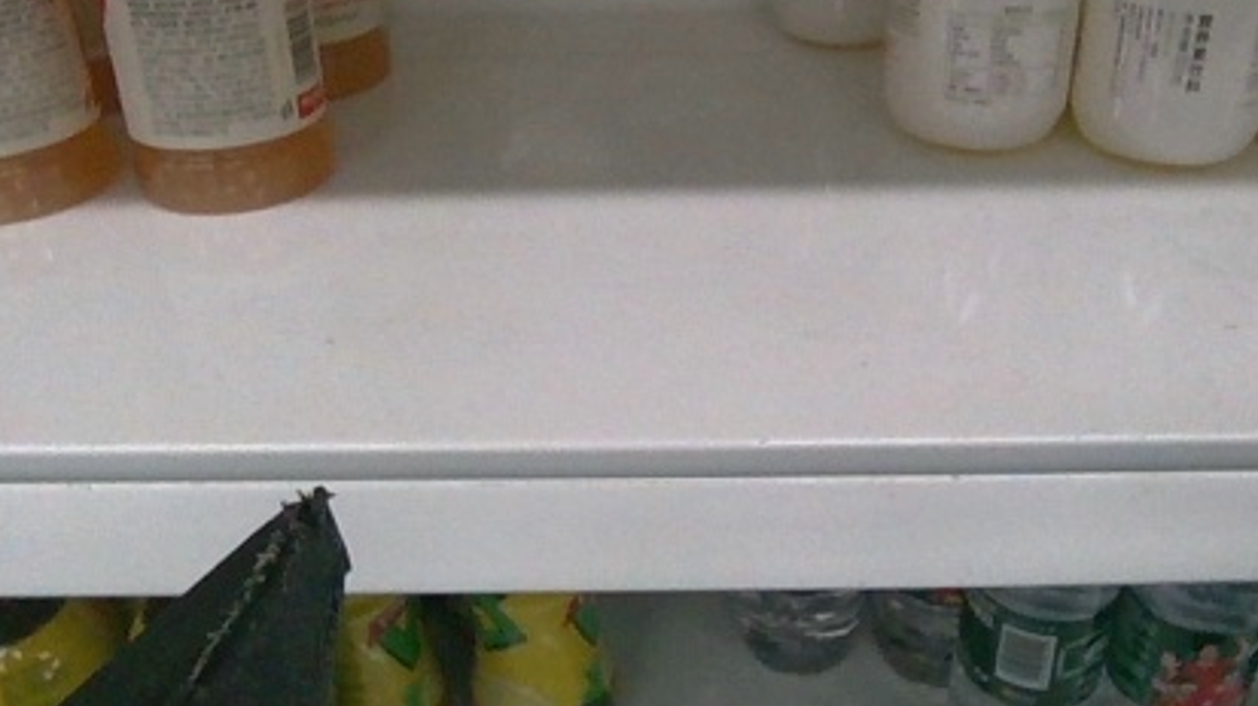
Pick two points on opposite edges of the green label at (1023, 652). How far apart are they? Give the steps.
Physical span ≈ 5.7 cm
Opposite edges: (960, 645), (1100, 662)
Span in the image = √((1100 - 960)² + (662 - 645)²) = 141 px
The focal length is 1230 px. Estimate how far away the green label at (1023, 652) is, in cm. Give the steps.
Distance from the camera = focal length · physical span / span in the image = 1230 · 5.7 / 141 = 49.7 cm
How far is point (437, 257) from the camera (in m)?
0.367
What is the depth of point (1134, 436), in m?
0.288
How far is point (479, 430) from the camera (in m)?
0.291
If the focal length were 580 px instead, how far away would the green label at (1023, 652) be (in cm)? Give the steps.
Distance from the camera = focal length · physical span / span in the image = 580 · 5.7 / 141 = 23.4 cm
